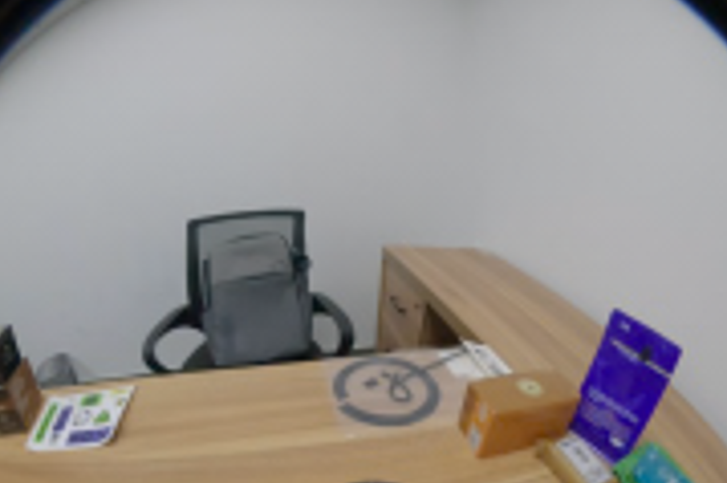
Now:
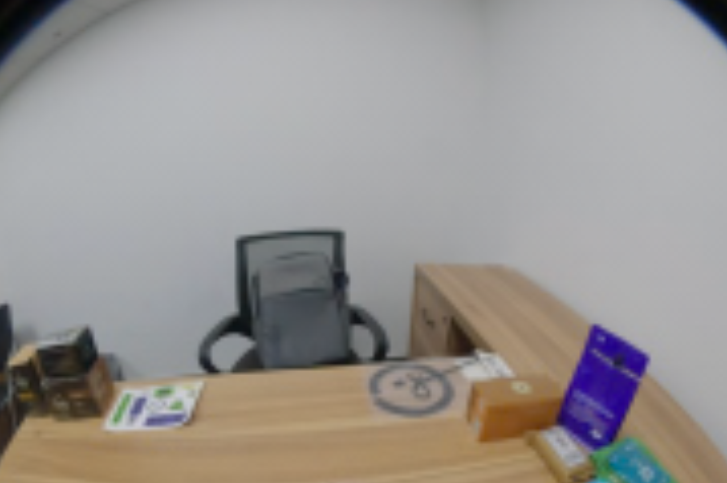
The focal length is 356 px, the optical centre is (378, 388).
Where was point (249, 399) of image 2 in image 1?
[184, 408]
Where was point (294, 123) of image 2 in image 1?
[256, 99]
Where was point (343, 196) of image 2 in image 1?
[306, 176]
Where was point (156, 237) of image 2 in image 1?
[108, 225]
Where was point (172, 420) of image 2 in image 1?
[96, 437]
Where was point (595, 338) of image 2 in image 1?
[616, 327]
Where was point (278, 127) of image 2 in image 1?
[239, 104]
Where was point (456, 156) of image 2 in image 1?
[430, 134]
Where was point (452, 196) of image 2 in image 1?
[424, 176]
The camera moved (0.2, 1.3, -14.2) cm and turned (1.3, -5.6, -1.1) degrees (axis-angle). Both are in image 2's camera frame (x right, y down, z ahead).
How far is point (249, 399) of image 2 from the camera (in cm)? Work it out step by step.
Same point in image 1: (184, 408)
Lens distortion: too large to triangulate
Depth by eye ≈ 61.8 cm
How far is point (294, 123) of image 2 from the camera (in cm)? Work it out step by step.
Same point in image 1: (256, 99)
Lens distortion: too large to triangulate
Depth by eye ≈ 124.5 cm
